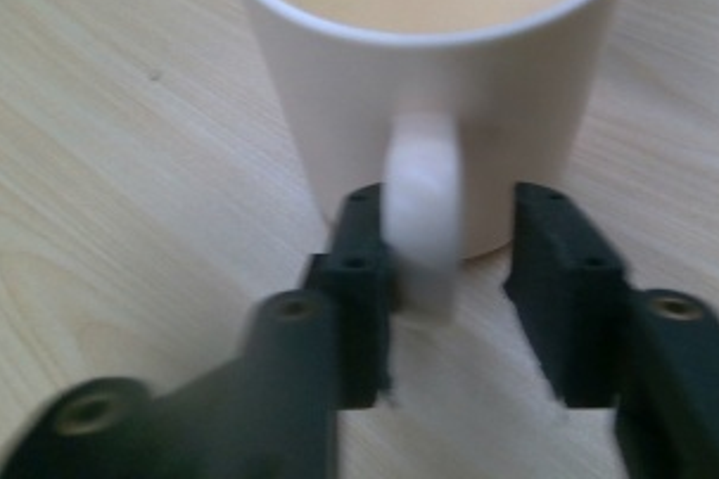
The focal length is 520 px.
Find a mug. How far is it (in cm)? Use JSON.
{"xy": [414, 46], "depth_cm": 7.7}
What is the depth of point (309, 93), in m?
0.093
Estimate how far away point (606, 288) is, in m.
0.074
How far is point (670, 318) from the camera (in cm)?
6.7
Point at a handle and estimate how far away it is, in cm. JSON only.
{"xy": [423, 181], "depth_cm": 7.7}
